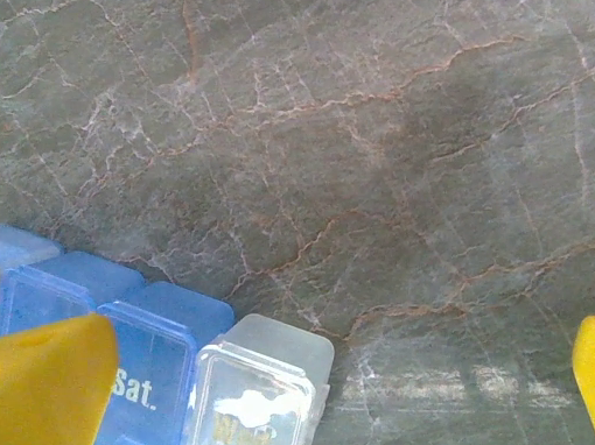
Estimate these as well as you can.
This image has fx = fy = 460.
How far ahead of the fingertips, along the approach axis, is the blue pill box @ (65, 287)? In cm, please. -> 1.9 centimetres
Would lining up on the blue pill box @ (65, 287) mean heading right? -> nope
